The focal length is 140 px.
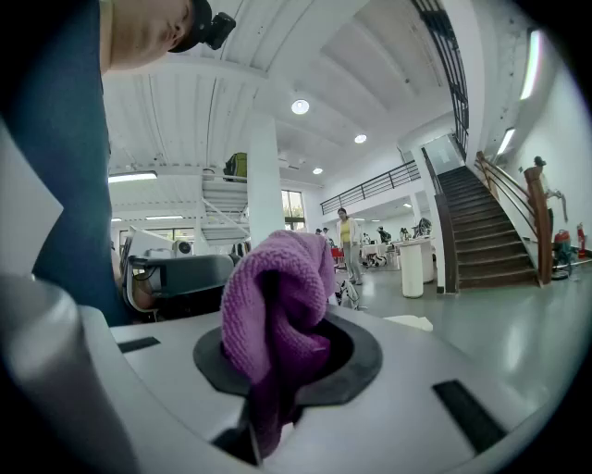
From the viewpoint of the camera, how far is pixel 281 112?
13.172ft

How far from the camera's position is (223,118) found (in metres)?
1.45

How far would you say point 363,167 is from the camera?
6527 mm

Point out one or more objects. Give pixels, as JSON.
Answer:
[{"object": "purple cloth", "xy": [277, 302]}]

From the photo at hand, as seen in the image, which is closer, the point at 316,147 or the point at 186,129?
the point at 186,129

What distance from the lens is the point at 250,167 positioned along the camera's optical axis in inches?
45.84

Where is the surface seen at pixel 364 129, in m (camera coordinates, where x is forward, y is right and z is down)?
(4.815, 3.044, -4.466)

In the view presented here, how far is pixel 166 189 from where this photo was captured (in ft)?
8.66

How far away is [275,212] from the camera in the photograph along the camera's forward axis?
1149 millimetres

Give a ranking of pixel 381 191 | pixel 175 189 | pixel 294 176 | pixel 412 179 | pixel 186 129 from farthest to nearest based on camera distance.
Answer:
pixel 294 176 → pixel 381 191 → pixel 412 179 → pixel 175 189 → pixel 186 129

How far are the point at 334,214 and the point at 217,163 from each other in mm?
6948

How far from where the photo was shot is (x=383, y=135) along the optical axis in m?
4.98

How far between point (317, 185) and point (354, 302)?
8246 millimetres

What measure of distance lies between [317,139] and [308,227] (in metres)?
4.71

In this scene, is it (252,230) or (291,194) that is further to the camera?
(291,194)

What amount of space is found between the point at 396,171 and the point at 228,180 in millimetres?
6938

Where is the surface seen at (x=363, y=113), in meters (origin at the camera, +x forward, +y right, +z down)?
(4.038, 2.673, -4.574)

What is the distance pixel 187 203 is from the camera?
350.6 centimetres
